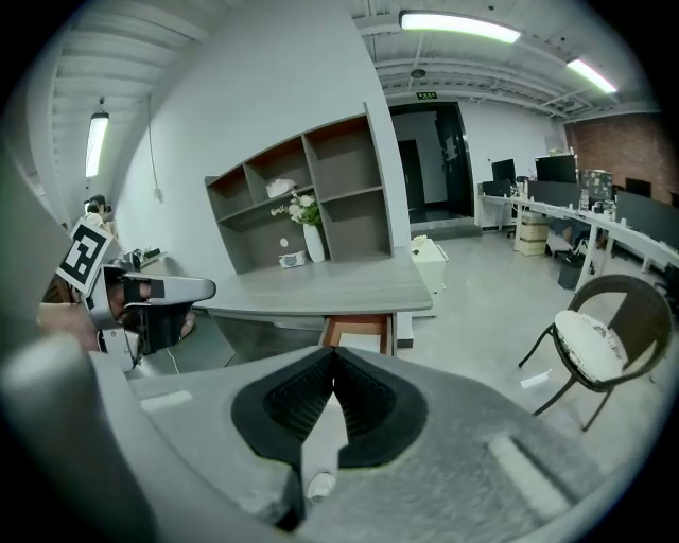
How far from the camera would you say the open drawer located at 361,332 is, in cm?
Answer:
47.6 cm, roughly.
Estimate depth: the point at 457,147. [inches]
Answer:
It's 90.9 in away.
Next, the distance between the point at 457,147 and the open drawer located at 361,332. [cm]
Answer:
397.2 cm
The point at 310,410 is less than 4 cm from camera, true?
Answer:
Nope
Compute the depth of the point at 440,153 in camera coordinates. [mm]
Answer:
I'd estimate 3063 mm.
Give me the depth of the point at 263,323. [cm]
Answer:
That's 98.3 cm.
